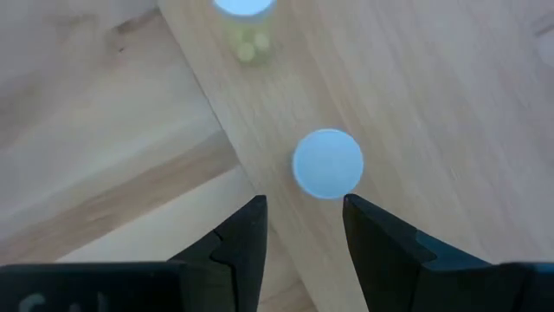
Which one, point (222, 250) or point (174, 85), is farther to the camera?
point (174, 85)

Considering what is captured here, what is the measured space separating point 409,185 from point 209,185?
0.13 metres

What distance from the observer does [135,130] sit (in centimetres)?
20.3

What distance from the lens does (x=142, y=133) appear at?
0.20 meters

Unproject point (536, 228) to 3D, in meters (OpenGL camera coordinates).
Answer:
(0.153, -0.042, -0.166)

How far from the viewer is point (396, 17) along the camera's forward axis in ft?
0.53

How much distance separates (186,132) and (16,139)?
12.2cm

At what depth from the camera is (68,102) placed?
0.20 metres

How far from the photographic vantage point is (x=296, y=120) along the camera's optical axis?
15.9cm

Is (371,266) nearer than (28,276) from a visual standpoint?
No

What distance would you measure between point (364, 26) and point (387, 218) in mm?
122

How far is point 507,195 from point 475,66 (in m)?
0.08

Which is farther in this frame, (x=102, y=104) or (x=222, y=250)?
(x=102, y=104)

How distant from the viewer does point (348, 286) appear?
0.526 ft

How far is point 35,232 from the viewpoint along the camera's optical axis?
0.656 ft

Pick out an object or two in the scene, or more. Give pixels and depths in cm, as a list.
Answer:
- white-capped bottle [327,163]: 10.0 cm

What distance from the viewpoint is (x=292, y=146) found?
15.9 centimetres

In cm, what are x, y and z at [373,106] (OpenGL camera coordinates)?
(5.4, 3.0, -16.0)
